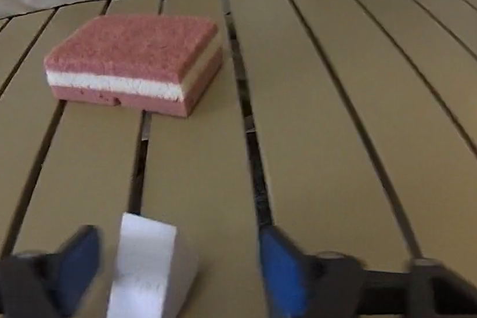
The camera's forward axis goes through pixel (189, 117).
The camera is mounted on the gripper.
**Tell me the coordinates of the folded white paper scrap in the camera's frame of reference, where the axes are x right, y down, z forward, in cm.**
-1.1, 5.2, 13.9

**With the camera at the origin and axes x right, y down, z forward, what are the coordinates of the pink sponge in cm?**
-2.8, -3.5, 25.1

